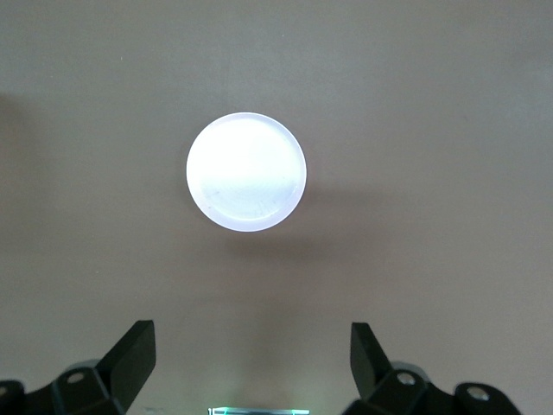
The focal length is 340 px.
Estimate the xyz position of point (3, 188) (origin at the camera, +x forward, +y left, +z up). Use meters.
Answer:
(0.537, 0.447, 0.032)

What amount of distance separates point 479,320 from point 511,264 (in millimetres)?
116

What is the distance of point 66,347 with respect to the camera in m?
0.607

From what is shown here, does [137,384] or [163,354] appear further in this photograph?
[163,354]

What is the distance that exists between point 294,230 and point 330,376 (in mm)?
295

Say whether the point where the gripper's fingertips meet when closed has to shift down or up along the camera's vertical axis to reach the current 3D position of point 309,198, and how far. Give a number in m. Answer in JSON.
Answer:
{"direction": "up", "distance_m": 0.077}

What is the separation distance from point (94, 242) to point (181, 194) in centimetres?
17.3

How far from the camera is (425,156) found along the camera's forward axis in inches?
20.88

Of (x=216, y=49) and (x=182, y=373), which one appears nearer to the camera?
(x=216, y=49)

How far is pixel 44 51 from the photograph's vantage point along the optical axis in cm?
48.9

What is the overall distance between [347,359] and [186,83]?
550 millimetres

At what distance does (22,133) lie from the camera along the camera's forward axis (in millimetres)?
517

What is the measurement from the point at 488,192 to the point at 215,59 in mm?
482

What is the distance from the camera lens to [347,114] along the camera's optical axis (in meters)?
0.514

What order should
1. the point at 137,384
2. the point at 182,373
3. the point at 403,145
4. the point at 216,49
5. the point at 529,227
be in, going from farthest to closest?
the point at 182,373 > the point at 529,227 > the point at 403,145 > the point at 216,49 > the point at 137,384

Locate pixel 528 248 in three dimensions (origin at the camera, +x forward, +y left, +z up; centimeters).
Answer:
(56.8, -42.8, -6.8)

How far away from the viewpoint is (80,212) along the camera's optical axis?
1.795ft

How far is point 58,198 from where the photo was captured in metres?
0.541

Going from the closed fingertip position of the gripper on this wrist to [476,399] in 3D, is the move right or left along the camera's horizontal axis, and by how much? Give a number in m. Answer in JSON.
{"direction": "right", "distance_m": 0.067}

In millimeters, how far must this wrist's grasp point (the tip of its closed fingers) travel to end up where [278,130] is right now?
385

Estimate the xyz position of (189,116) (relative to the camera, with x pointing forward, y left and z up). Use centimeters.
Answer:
(51.3, 13.7, 14.2)

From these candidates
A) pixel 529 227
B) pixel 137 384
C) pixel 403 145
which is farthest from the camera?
pixel 529 227

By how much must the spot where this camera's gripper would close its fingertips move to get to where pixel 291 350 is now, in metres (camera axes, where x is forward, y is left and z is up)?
(0.447, -0.034, -0.200)

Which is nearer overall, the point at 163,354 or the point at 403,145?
the point at 403,145

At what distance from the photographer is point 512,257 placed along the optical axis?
0.572 metres

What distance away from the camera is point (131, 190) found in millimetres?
539

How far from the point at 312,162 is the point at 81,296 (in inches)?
18.20
